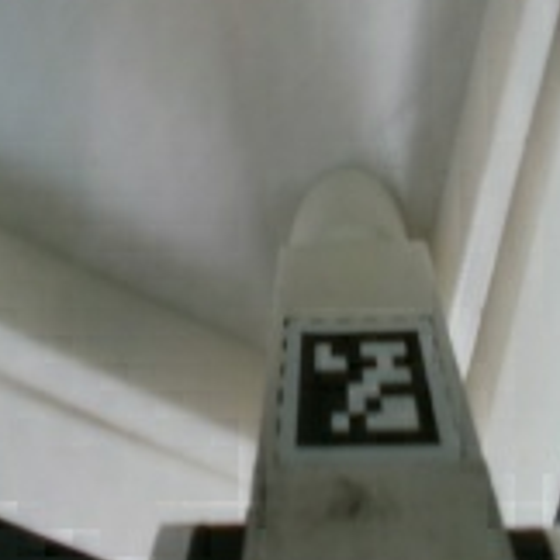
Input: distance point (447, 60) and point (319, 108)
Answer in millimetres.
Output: About 32 mm, straight-line.
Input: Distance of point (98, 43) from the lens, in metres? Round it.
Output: Maybe 0.14 m.
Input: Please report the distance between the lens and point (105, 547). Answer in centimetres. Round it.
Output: Roughly 14 cm.
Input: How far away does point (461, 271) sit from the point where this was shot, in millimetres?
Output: Around 116 mm.
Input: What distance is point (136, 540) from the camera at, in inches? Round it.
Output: It's 5 in away.
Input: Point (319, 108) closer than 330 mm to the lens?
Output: Yes
